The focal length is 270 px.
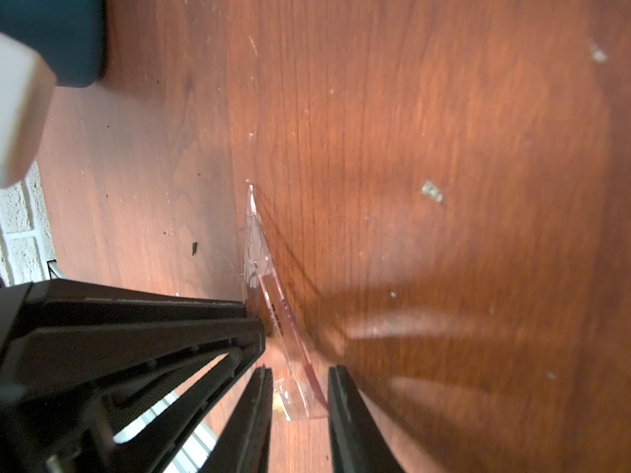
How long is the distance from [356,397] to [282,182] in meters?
0.07

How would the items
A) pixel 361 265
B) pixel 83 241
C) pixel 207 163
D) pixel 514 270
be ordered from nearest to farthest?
pixel 514 270 < pixel 361 265 < pixel 207 163 < pixel 83 241

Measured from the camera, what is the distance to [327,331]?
99 mm

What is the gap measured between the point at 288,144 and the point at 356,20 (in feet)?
0.13

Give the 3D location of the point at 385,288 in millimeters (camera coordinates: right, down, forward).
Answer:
(21, 15, 83)

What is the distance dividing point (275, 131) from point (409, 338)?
8.0 cm

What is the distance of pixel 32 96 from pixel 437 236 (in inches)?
4.74

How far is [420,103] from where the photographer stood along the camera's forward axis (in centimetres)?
6.8

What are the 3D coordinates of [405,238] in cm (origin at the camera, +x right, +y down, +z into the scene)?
(2.5, 0.0, 7.7)

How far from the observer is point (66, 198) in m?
0.32

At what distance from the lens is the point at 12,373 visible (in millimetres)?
64

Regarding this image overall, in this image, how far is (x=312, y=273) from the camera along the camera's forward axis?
99 mm

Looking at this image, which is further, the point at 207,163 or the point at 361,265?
the point at 207,163

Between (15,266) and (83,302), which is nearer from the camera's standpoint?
(83,302)

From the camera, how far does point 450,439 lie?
7.9cm

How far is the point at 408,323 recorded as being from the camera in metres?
0.08

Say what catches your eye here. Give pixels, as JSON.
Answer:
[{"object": "clear triangular set square", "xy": [259, 253]}]

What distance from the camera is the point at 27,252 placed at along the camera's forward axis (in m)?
0.52
